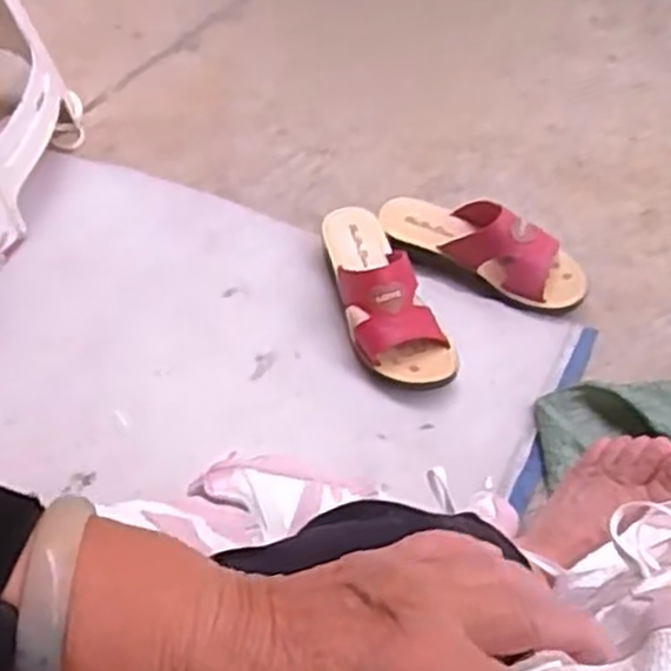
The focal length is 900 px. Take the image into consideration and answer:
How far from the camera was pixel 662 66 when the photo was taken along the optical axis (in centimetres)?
117.7

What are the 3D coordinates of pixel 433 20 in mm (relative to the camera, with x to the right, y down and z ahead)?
(127, -409, 1196)

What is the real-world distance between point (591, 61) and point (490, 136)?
0.217 metres

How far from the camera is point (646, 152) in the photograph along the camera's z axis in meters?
1.081

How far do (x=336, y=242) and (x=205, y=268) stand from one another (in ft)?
0.472

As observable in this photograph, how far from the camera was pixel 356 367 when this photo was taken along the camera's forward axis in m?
0.892

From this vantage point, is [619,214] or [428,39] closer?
[619,214]

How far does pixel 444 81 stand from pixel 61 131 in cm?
46.4

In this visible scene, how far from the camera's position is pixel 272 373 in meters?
0.897

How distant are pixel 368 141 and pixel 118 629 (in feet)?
2.805

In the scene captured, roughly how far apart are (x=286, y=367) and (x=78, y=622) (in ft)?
2.119

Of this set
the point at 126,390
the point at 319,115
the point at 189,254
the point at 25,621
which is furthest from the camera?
the point at 319,115

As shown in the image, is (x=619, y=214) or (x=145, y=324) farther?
(x=619, y=214)

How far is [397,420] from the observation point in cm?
86.3

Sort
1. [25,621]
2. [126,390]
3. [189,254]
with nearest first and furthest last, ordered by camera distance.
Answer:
[25,621], [126,390], [189,254]

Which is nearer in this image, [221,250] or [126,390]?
[126,390]

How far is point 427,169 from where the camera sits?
103.4cm

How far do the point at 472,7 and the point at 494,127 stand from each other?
23.1 centimetres

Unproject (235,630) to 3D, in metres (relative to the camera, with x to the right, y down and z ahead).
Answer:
(-0.030, 0.089, 0.268)

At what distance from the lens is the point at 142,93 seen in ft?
3.753

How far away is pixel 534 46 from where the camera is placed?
1.182m

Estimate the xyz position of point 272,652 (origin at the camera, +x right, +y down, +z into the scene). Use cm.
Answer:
(-1.9, 9.5, 26.6)

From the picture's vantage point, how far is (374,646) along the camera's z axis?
0.870 ft
